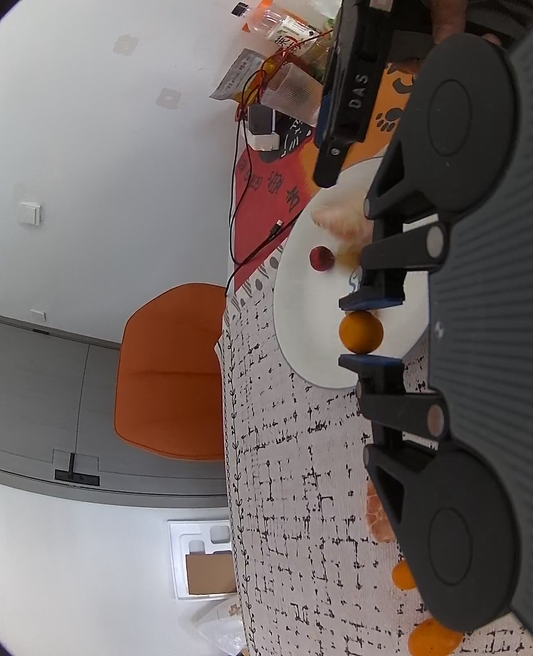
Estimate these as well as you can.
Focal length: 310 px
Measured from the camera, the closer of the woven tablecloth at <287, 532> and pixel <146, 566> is the woven tablecloth at <287, 532>.
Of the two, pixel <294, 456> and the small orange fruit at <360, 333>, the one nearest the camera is the small orange fruit at <360, 333>.
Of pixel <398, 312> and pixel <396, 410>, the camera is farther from pixel <398, 312>.
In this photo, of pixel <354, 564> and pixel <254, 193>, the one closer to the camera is pixel <354, 564>.
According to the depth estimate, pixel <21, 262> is 93.0 cm from the camera.
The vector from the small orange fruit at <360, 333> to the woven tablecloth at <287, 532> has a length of 25.6 cm.
